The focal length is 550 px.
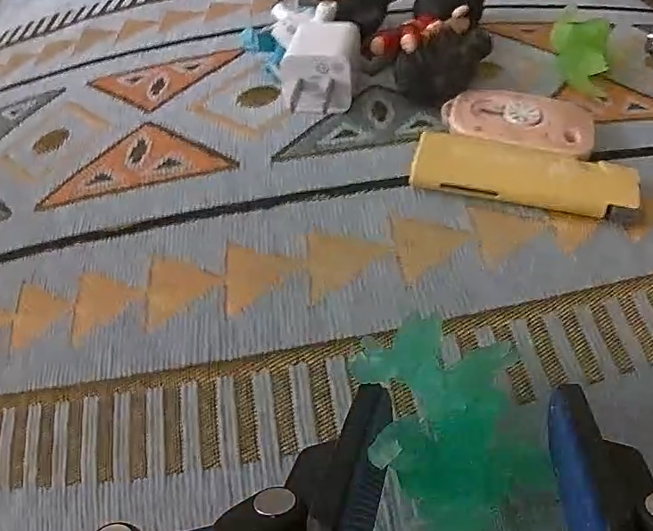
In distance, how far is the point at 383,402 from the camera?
108 millimetres

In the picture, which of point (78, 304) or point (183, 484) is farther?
point (78, 304)

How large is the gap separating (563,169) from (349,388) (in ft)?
0.329

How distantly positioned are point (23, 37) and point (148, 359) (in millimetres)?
270

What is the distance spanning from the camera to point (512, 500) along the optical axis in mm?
117

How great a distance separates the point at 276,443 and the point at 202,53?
194mm

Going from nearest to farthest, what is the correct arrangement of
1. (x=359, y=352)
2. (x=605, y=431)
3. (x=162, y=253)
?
(x=605, y=431)
(x=359, y=352)
(x=162, y=253)

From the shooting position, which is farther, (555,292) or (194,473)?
(555,292)

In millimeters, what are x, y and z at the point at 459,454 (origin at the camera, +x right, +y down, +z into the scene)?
(26, 39, 106)

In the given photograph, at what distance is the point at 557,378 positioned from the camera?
135mm

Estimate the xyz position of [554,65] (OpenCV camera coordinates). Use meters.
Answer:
(0.102, -0.094, 0.227)

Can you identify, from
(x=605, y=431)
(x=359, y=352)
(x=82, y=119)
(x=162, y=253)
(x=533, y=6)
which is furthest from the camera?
(x=533, y=6)

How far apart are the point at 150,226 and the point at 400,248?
0.281 feet

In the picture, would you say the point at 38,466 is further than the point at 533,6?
No

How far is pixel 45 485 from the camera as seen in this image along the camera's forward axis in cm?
13.0

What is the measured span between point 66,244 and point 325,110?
0.364 feet

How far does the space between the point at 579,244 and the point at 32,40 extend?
1.082 feet

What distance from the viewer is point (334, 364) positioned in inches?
5.73

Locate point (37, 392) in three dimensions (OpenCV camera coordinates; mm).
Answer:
(-90, 37, 148)

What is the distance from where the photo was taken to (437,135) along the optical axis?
0.595ft

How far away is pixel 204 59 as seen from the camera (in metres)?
0.247

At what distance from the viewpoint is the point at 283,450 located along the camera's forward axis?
0.133 meters

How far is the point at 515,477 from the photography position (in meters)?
0.114
